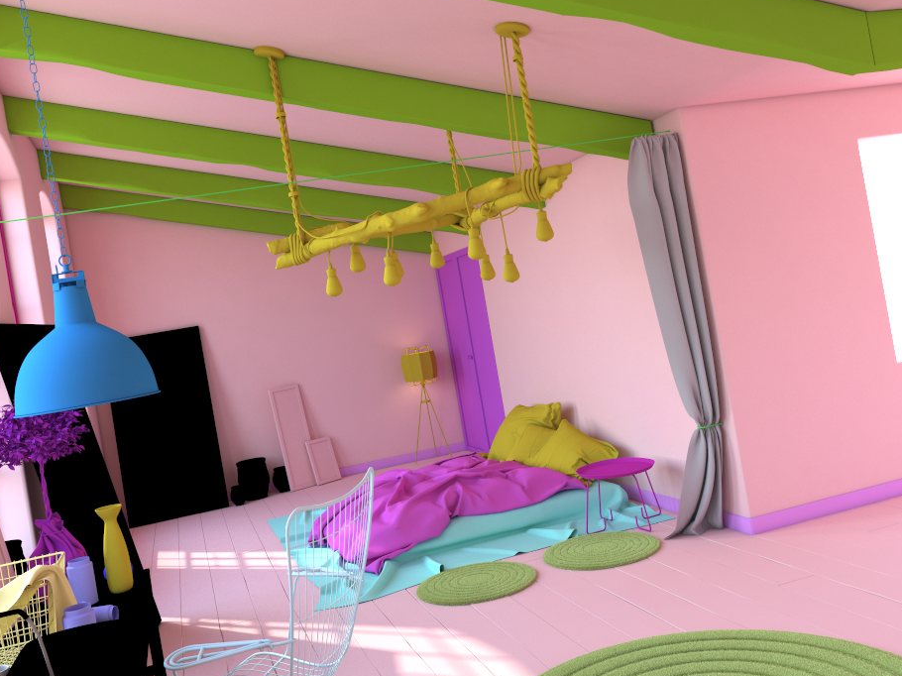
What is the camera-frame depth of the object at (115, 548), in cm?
399.7
